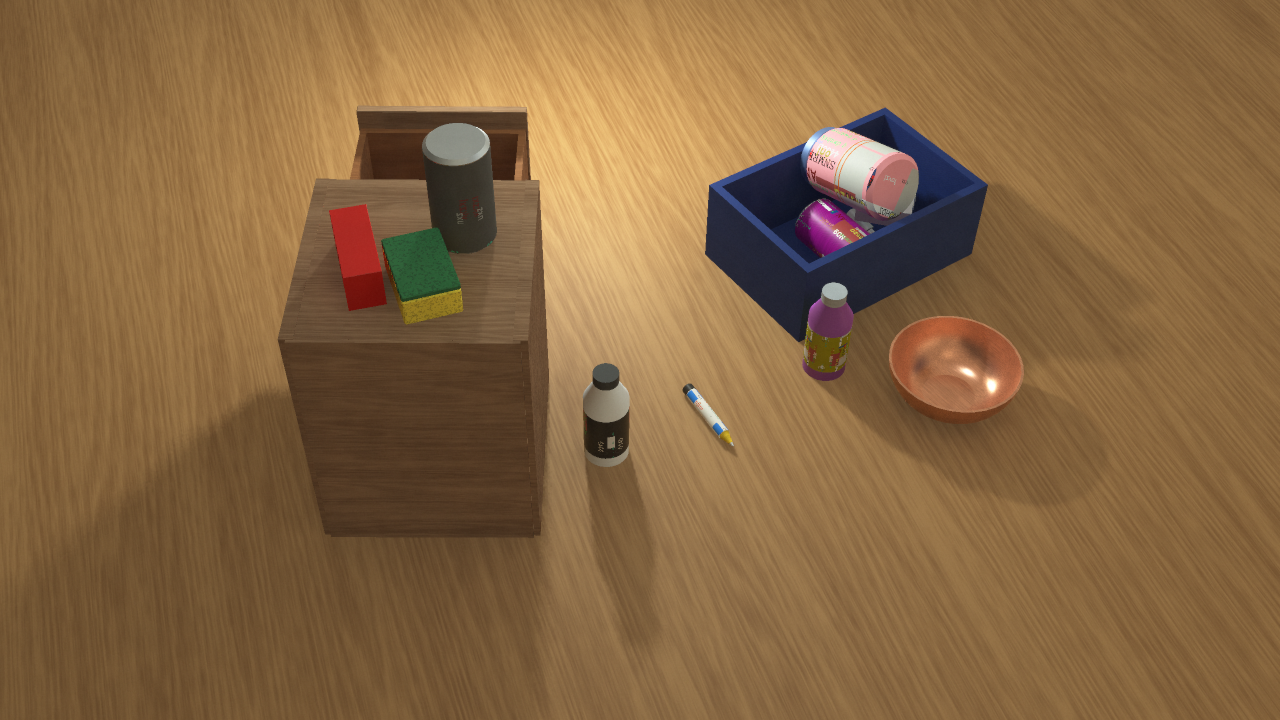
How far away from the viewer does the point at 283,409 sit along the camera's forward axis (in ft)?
5.675

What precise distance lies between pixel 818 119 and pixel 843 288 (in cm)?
51.9

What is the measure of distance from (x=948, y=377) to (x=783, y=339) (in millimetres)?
210

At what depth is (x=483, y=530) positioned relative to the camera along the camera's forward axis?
1592mm

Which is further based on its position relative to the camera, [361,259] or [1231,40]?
[1231,40]

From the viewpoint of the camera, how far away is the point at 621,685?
1473 mm

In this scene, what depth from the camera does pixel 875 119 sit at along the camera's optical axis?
1948mm

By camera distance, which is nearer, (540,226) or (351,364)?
(351,364)

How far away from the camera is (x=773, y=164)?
73.90 inches

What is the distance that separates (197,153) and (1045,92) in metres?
1.271

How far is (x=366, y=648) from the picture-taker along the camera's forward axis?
1500mm

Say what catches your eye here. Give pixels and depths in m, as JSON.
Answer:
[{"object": "block", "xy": [358, 257], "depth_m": 1.394}, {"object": "marker", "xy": [707, 413], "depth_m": 1.714}]

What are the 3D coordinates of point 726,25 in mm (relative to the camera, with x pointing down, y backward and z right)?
(-539, -2312, 139)

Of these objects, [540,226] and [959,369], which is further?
[959,369]

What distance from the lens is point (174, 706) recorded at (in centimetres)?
145.1

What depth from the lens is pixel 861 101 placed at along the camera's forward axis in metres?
2.174

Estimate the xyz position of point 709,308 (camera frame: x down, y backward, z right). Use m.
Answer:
(-0.067, -1.859, 0.090)

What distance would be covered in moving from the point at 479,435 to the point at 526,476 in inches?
3.16
